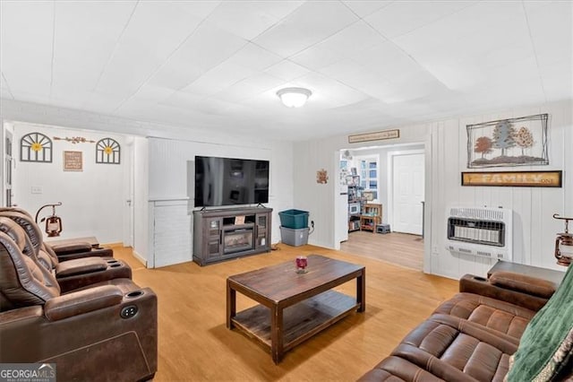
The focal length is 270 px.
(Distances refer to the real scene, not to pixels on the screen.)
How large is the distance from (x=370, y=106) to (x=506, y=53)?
1.44m

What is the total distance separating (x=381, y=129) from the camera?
4609 mm

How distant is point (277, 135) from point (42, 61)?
146 inches

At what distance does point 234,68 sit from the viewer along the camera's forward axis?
2197 millimetres

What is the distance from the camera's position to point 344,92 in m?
2.77

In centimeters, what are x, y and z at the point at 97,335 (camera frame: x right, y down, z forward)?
(-113, 86, 162)

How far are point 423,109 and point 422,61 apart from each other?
5.00ft

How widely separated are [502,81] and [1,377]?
13.3 ft

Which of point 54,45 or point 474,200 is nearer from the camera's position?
point 54,45

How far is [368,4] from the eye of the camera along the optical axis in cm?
141

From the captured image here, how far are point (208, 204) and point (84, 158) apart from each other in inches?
110

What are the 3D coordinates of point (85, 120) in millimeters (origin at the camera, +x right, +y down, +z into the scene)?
(-2716, -950, 3674)

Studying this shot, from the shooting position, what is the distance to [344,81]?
2461 mm

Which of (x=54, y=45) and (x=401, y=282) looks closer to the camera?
(x=54, y=45)

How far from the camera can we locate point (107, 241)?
5605mm

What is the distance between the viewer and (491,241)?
3.41 meters

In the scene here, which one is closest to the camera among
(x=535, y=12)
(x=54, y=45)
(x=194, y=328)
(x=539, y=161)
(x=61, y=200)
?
(x=535, y=12)

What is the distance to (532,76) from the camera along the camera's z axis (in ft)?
7.66

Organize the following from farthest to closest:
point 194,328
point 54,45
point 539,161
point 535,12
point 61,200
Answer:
point 61,200 > point 539,161 > point 194,328 > point 54,45 > point 535,12

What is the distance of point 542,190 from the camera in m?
3.17

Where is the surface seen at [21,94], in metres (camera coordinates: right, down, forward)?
(-2.86, -1.04, 2.93)

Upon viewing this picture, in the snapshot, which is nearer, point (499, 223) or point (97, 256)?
point (97, 256)

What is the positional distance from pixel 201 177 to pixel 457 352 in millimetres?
4084
